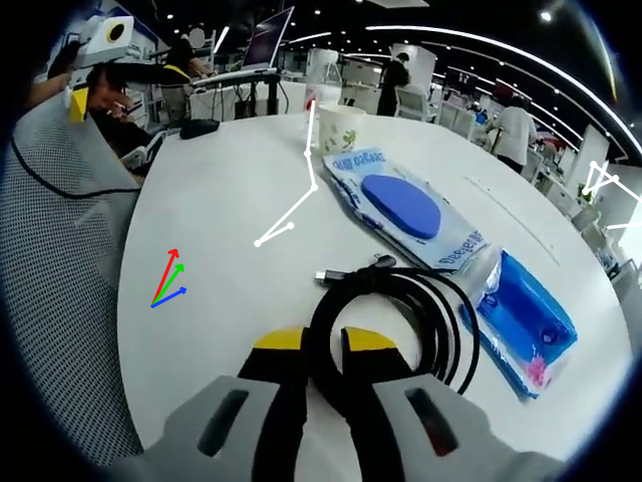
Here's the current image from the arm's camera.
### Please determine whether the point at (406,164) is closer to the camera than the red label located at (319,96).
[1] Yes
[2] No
[2]

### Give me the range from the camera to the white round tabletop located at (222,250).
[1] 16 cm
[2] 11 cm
[1]

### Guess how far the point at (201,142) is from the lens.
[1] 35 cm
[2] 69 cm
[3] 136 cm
[1]

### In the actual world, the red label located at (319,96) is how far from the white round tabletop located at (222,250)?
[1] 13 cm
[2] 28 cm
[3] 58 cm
[2]

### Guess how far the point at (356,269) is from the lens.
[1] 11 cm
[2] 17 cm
[2]

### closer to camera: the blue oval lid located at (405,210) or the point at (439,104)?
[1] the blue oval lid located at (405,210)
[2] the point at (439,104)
[1]

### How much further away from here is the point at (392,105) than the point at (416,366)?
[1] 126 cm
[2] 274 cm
[2]

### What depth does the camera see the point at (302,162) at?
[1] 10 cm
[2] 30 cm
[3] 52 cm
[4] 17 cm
[2]

